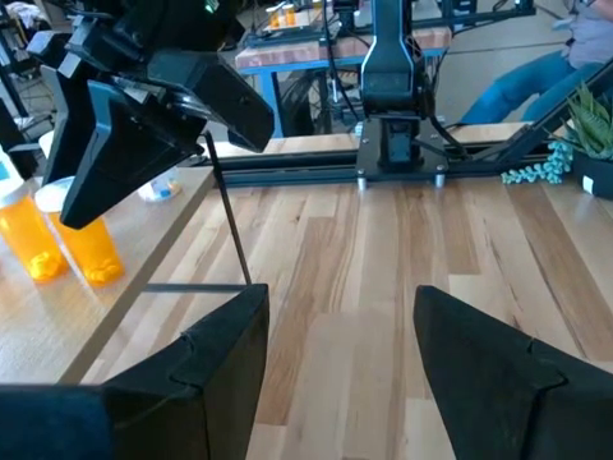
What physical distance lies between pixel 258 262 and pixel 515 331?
422 millimetres

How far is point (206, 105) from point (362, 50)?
1.453 m

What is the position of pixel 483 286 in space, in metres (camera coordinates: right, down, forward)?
(0.173, 0.056, 0.401)

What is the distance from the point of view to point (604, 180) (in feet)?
1.524

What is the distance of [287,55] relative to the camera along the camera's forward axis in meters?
1.560

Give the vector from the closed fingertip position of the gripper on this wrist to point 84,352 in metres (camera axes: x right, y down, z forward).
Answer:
(-0.124, 0.042, 0.100)

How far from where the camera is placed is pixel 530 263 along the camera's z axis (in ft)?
1.369

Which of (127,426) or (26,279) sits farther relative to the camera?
(26,279)

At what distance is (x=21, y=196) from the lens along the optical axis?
0.783ft

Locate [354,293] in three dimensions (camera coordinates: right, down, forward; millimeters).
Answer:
(49, 64, 421)

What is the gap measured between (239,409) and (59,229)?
0.200 metres

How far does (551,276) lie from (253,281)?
305 mm

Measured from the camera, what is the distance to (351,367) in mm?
348

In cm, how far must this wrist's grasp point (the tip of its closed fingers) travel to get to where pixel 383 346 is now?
27.1

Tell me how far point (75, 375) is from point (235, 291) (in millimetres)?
253

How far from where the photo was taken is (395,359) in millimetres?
347

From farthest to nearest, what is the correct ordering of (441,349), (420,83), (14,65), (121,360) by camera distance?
(14,65) → (420,83) → (121,360) → (441,349)

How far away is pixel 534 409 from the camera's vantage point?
0.060 metres

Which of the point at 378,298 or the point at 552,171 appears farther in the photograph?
the point at 552,171

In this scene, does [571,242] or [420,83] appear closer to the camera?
[571,242]

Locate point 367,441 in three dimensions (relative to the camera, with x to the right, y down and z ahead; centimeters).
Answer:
(4.4, 15.2, 29.5)

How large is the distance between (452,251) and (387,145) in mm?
194

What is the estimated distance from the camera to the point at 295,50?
1.547 metres

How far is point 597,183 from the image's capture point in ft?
1.551

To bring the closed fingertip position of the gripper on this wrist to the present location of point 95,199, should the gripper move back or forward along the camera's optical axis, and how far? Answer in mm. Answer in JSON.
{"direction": "forward", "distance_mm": 113}

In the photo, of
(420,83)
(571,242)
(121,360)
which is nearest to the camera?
(121,360)

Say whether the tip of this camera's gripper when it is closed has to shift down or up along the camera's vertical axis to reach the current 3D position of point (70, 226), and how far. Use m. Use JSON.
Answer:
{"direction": "up", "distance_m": 0.022}
